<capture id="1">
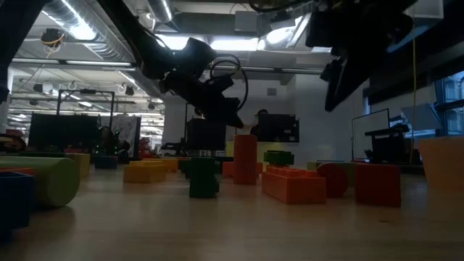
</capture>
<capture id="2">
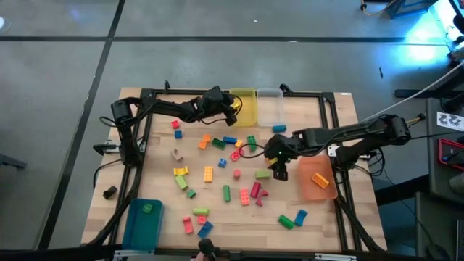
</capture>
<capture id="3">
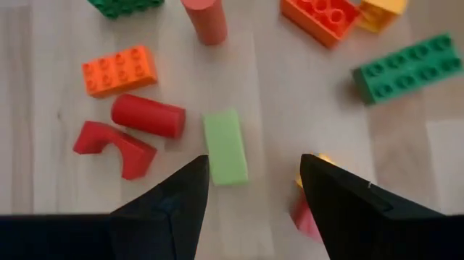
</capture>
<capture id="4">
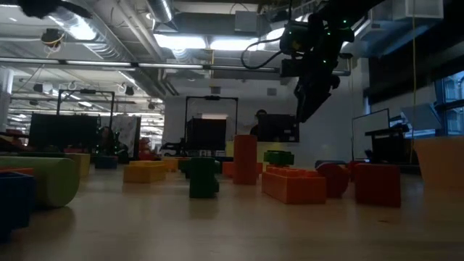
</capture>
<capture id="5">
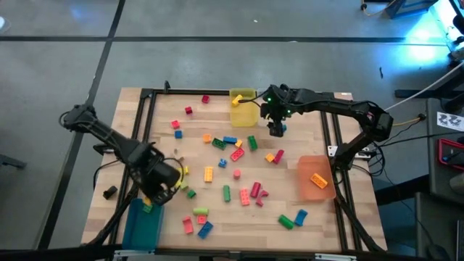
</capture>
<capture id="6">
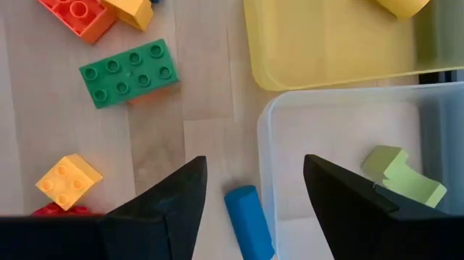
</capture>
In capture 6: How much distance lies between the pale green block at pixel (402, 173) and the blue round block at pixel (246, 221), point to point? 6.0 inches
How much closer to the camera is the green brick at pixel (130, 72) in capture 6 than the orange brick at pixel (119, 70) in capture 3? 1.8 inches
